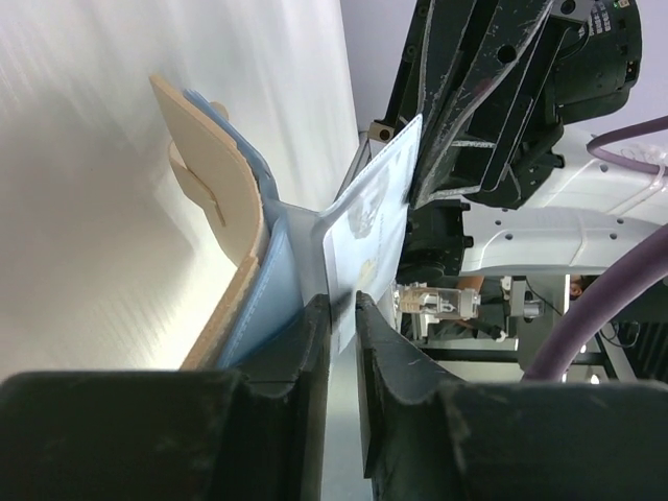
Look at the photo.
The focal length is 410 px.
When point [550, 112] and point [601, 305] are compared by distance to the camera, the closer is point [601, 305].
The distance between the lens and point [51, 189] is 141 mm.
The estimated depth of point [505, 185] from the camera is 305 mm.
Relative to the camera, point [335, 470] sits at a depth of 471 mm.
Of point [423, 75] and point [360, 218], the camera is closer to point [360, 218].
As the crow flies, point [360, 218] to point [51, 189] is 108 mm.
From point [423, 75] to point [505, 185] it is 161 mm.
